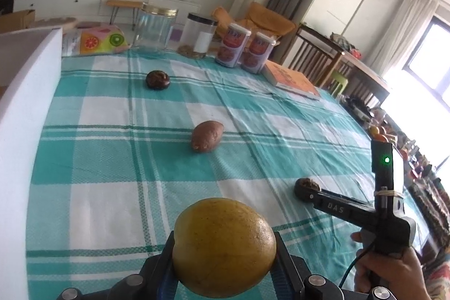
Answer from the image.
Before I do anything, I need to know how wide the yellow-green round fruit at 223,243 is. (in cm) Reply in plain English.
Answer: For the yellow-green round fruit at 223,243, the width is 4 cm.
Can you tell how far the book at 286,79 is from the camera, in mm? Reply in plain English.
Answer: The book at 286,79 is at a depth of 640 mm.
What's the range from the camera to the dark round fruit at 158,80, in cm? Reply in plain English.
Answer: The camera is separated from the dark round fruit at 158,80 by 36 cm.
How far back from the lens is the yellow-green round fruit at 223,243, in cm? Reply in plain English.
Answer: The range from the camera to the yellow-green round fruit at 223,243 is 8 cm.
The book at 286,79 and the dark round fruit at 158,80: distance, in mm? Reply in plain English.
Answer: distance from the book at 286,79 to the dark round fruit at 158,80 is roughly 438 mm
